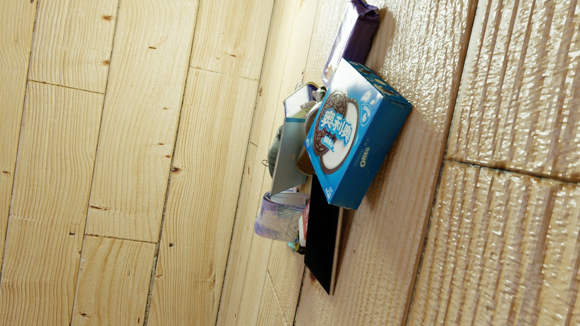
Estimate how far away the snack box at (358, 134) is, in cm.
73.7
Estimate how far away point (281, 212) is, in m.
1.065
